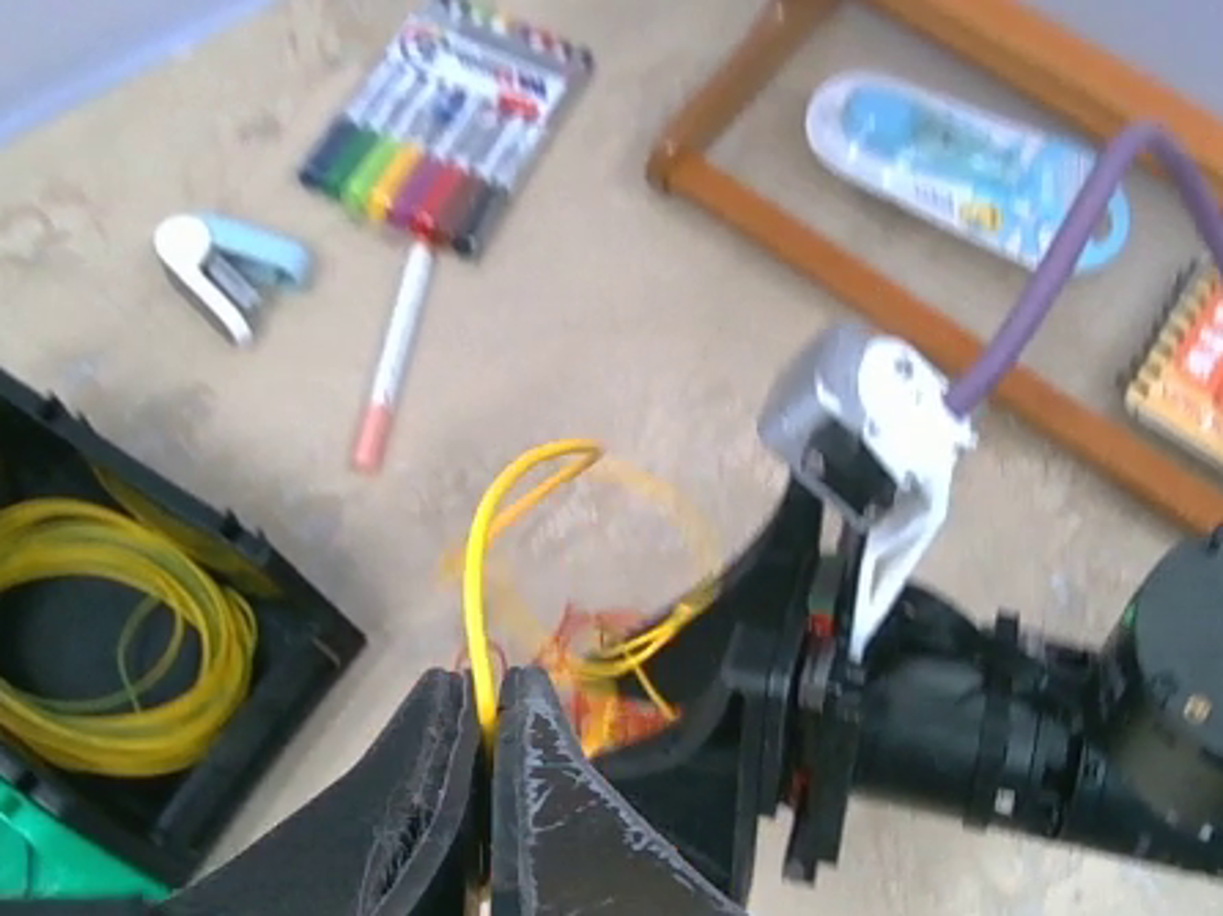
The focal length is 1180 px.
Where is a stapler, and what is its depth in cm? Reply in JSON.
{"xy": [234, 261], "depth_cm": 55.9}
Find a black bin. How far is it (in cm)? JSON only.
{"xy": [9, 448], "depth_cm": 49.0}
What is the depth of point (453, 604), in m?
0.519
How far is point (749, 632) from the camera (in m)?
0.309
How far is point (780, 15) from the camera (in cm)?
59.0
